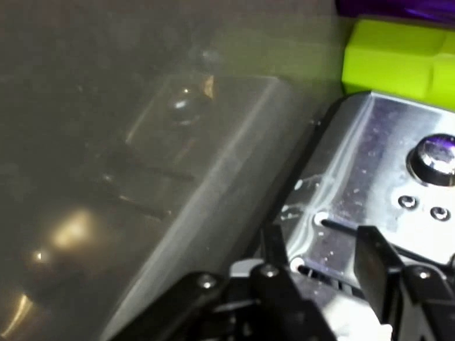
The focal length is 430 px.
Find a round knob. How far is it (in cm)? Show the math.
Pixel: (440, 160)
Opposite edges: (437, 185), (443, 134)
Size in the image = sqrt((443 - 437)^2 + (185 - 134)^2) = 51 px
True size ≈ 3.4 cm
Distance = focal length * true size / size in the image = 430 * 3.4 / 51 = 28.7 cm
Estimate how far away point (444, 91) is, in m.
0.329
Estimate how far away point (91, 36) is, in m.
0.143
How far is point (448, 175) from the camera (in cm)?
26.3
